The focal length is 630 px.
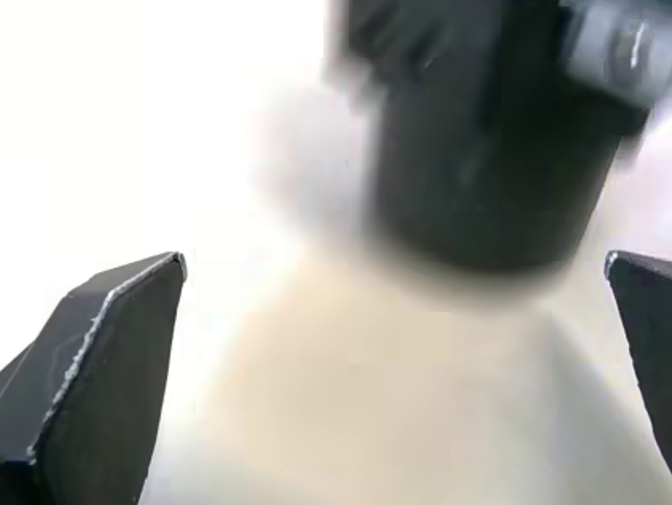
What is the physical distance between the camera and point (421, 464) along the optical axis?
0.10 meters

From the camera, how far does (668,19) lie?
0.237ft

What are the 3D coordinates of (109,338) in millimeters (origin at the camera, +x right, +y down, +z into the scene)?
(-25, 10, 70)

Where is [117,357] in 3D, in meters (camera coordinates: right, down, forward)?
(-0.025, 0.012, 0.072)

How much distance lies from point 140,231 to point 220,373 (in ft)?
0.12

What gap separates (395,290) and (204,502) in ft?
0.17

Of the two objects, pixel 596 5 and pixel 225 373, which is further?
pixel 225 373

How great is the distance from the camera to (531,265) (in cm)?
12.5

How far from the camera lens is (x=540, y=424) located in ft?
0.34

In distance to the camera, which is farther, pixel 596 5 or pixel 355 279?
pixel 355 279

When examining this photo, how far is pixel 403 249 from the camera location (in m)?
0.13

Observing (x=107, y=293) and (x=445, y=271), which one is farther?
(x=445, y=271)

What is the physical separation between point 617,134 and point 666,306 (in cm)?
3.1

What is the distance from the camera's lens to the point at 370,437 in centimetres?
10.0

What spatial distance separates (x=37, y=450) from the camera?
59 millimetres

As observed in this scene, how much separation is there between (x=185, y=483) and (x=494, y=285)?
70 mm

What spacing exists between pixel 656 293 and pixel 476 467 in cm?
3.8

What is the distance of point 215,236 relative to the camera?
12.7 centimetres

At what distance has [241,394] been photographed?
103mm

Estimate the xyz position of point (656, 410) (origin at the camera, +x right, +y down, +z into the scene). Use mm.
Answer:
(43, 21, 83)

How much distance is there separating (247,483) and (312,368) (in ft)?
0.07
